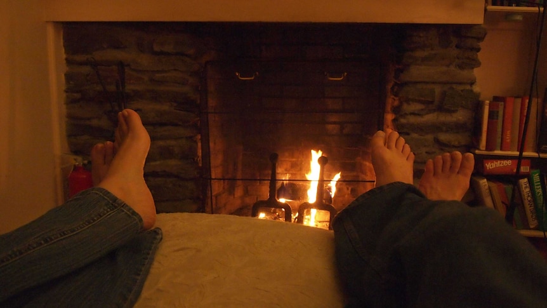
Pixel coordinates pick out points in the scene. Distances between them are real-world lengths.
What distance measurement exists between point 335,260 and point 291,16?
3.36 ft

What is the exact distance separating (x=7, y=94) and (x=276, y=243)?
43.9 inches

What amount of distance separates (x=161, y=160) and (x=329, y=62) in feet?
2.75

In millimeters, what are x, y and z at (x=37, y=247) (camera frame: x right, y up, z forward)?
(-340, -134, 567)

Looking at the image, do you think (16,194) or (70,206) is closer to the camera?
(70,206)

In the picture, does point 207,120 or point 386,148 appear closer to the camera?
point 386,148

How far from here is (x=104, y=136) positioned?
1615mm

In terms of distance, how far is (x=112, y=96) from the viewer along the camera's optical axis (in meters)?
1.59

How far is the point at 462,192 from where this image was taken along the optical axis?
3.67 ft

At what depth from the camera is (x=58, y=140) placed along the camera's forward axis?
1.62 meters

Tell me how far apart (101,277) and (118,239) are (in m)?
0.08

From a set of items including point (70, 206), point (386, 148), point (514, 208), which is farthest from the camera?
point (514, 208)

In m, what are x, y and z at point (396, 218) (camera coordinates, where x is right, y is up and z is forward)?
(0.19, -0.10, 0.62)

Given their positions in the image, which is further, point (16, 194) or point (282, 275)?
point (16, 194)

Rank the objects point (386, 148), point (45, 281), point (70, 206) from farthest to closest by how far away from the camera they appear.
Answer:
point (386, 148), point (70, 206), point (45, 281)

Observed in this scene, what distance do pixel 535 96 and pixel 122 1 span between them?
1714 mm

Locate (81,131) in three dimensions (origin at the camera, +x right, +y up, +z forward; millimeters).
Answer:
(-794, 92, 1629)

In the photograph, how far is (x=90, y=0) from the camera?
1.51m

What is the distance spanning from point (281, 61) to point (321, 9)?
29cm

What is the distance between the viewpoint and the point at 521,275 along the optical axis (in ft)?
1.40

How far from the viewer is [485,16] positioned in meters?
1.64

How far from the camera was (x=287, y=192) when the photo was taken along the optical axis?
1.88 metres

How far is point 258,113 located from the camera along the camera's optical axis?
1.84 metres
